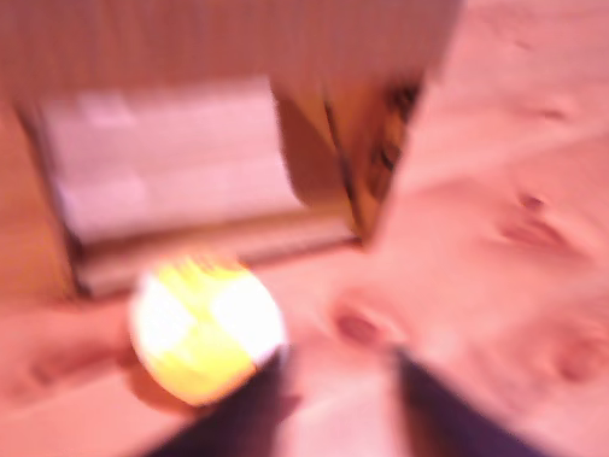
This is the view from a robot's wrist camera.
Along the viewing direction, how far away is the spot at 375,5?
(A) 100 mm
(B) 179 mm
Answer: B
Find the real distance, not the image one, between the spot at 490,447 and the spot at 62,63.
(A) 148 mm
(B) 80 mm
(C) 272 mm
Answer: A
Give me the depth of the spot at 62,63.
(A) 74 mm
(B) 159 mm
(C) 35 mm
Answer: B
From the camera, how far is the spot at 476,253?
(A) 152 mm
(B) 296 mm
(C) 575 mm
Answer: B
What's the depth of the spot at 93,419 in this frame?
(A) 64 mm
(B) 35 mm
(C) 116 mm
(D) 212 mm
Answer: D
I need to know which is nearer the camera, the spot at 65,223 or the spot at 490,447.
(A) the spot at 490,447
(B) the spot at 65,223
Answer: A
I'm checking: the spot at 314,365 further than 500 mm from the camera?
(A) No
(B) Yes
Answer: A
